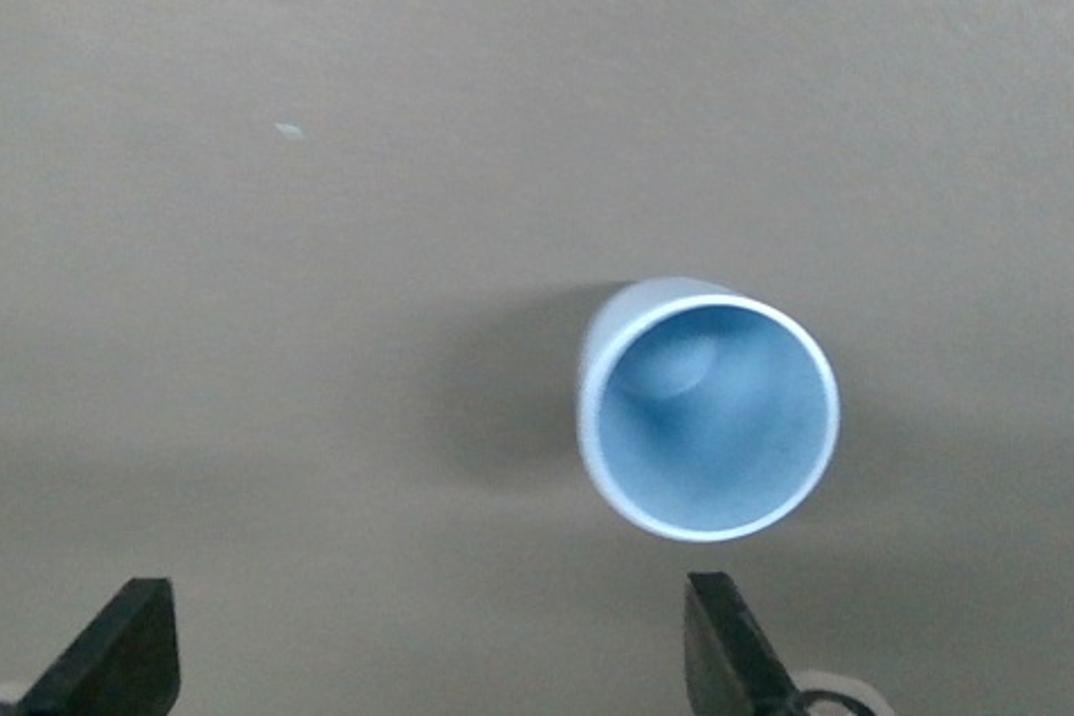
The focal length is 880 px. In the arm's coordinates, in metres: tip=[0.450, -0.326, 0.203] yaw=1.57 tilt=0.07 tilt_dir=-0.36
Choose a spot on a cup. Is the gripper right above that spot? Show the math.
Cup: at (708, 410)
Spot straight below the gripper: (477, 371)
Error right in the picture ≈ 0.092 m
Error up in the picture ≈ -0.011 m
Picture right, in the arm's axes = (cos(yaw), sin(yaw)) = (cos(1.57), sin(1.57)) = (0.001, 1.000)
Picture up, in the arm's axes = (-sin(yaw), cos(yaw)) = (-1.000, 0.001)
Move = error right × picture right + error up × picture up = 0.092 × (0.001, 1.000) + (-0.011) × (-1.000, 0.001) = (0.011, 0.092) m
Target = tip + move = (0.450, -0.326) + (0.011, 0.092) = (0.461, -0.234) m
Length of the move = √(0.011² + 0.092²) = 0.093 m
Lined up (within 0.02 m)? 0.093 ≥ 0.02, so no
